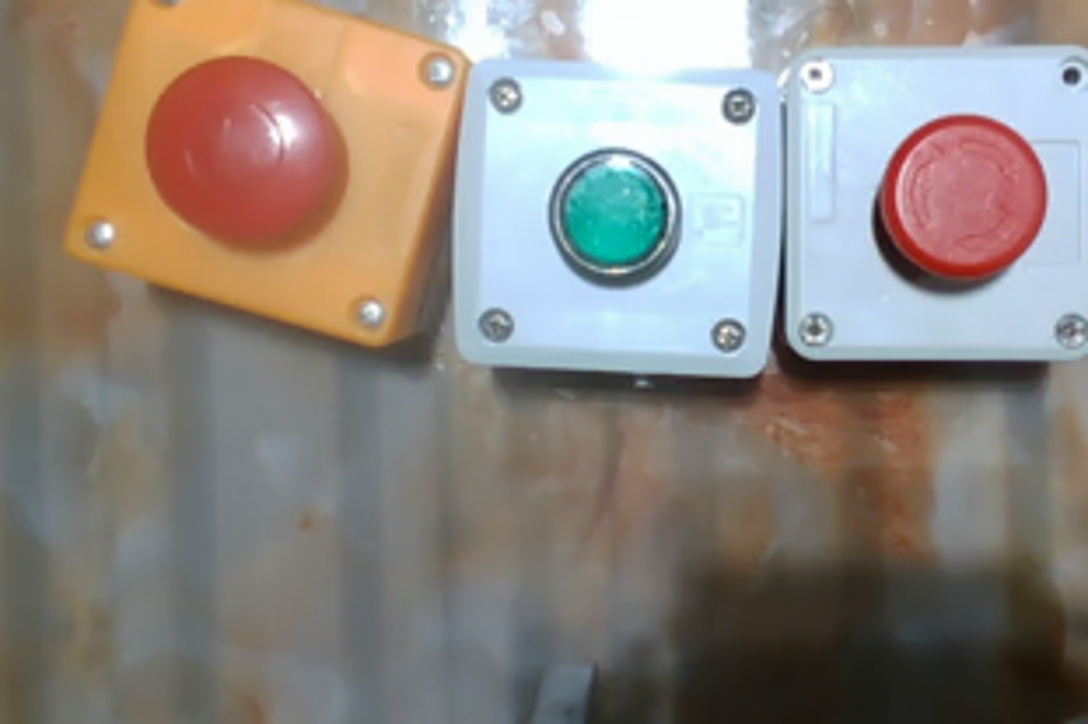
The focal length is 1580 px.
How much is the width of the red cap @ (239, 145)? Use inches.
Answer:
1.6
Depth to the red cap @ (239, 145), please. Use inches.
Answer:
13.5
